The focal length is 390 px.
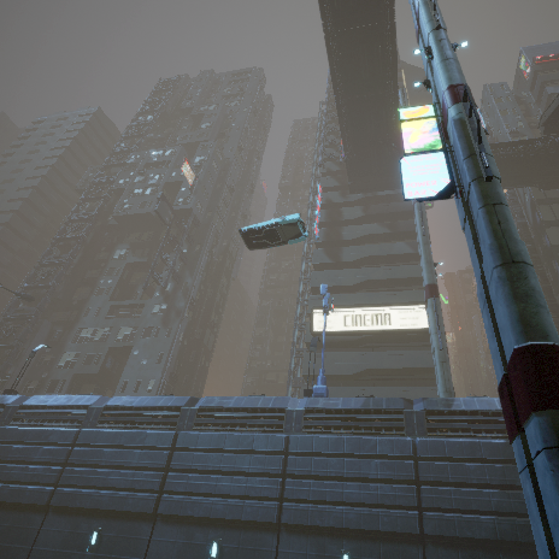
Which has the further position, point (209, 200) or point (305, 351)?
point (209, 200)

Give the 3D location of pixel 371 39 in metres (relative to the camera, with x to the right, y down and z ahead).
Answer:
(7.66, -20.00, 30.04)

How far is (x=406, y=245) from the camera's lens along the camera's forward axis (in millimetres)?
38500

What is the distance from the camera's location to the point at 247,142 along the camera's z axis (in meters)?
67.6

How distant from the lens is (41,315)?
5087cm

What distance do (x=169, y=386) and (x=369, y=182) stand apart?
101ft

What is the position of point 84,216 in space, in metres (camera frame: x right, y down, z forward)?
(-27.59, -9.31, 56.94)

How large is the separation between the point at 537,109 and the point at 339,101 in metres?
30.6

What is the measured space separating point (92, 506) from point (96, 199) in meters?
48.9

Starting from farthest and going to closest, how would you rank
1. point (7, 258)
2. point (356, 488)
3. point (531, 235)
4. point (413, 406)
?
point (7, 258)
point (531, 235)
point (413, 406)
point (356, 488)

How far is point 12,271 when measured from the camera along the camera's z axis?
68.2 meters

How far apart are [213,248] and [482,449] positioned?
138ft

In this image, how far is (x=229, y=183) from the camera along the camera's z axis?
59.2 metres

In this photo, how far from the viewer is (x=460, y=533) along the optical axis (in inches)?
609

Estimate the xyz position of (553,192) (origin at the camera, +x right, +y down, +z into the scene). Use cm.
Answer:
(2809, -899, 3680)

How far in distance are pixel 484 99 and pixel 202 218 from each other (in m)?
42.7

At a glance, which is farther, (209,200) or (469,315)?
(469,315)

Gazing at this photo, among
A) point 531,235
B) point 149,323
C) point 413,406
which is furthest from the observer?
point 149,323

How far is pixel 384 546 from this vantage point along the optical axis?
16.2m

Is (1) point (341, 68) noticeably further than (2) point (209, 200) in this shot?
No

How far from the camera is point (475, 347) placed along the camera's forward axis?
72558 millimetres

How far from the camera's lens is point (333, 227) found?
44.1 metres

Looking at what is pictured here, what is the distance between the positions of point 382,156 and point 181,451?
32615 millimetres
